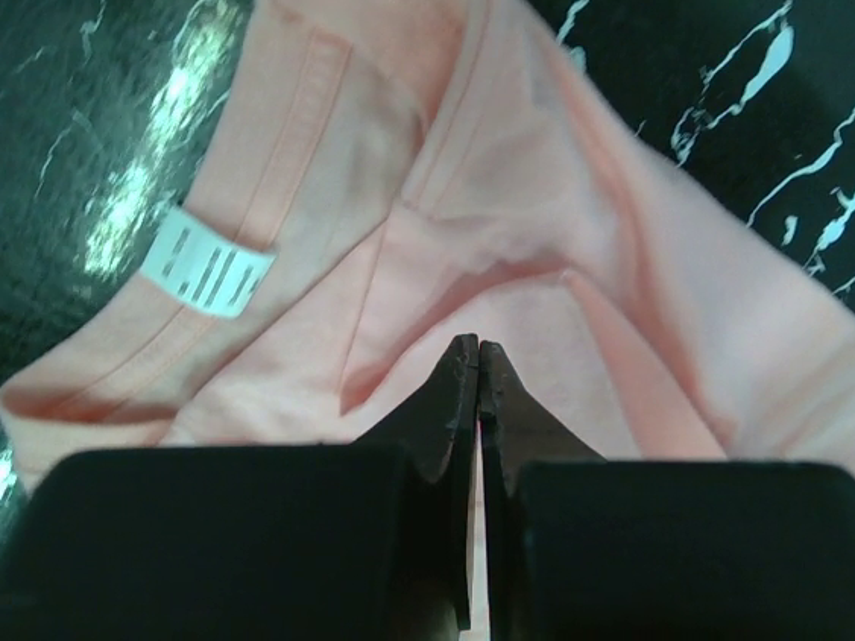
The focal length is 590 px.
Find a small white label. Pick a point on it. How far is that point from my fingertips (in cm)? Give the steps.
Where the fingertips would meet: pixel (480, 359), depth ≈ 14.9 cm
Small white label: pixel (204, 269), depth ≈ 17.7 cm
Forward = object depth − fingertip depth = 17.7 − 14.9 = 2.8 cm
Right of the fingertips ≈ -8.3 cm
Down from the fingertips ≈ -2.3 cm
Distance = √(forward² + right² + down²) = √(2.8² + (-8.3)² + (-2.3)²) = 9.1 cm
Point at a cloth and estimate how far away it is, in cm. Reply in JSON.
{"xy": [441, 184], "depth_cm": 17.4}
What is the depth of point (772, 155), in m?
0.212
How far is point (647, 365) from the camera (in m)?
0.210
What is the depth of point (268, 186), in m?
0.176
